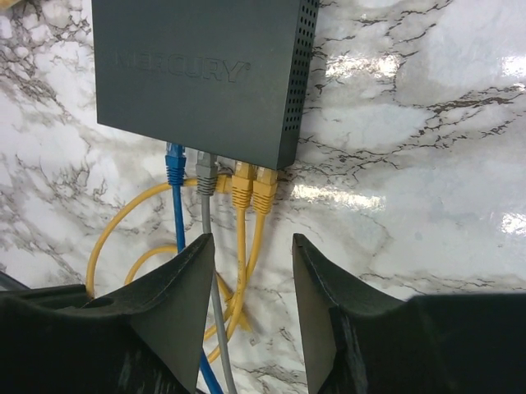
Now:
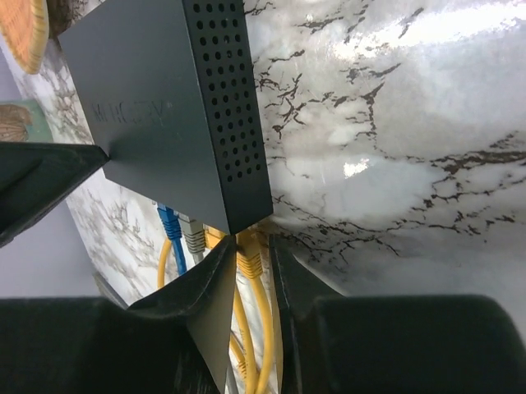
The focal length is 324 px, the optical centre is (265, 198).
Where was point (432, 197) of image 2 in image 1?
[424, 128]
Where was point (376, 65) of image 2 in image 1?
[403, 50]
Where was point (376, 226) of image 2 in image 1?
[384, 150]
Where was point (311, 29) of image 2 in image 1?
[363, 24]
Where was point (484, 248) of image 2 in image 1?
[449, 155]
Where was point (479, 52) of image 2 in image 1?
[460, 50]
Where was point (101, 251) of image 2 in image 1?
[9, 232]
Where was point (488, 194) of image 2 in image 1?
[455, 124]
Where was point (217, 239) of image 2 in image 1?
[241, 175]
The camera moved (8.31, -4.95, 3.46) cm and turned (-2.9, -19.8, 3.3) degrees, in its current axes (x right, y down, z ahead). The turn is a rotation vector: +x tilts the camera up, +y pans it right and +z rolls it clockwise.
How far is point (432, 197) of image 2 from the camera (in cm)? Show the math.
In image 1: (424, 128)
Lens distortion: small
With the camera's turn undone = (424, 128) rotated by (2.9, 19.8, -3.3) degrees = (597, 72)
Shift in x = 597 - 432 = 165 px
Pixels from centre = 597 - 265 = 332 px
Depth = (focal length * move right - pixels from centre * move ahead) / shift = (324 * 8.31 - 332 * 3.46) / 165 = (2692.44 - 1148.72) / 165 = 1543.72 / 165 = 9.4 cm
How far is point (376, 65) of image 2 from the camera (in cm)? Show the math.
In image 1: (403, 50)
Lens distortion: small
With the camera's turn undone = (403, 50) rotated by (2.9, 19.8, -3.3) degrees = (560, -25)
Shift in x = 560 - 376 = 184 px
Pixels from centre = 560 - 265 = 295 px
Depth = (focal length * move right - pixels from centre * move ahead) / shift = (324 * 8.31 - 295 * 3.46) / 184 = (2692.44 - 1020.7) / 184 = 1671.74 / 184 = 9.1 cm
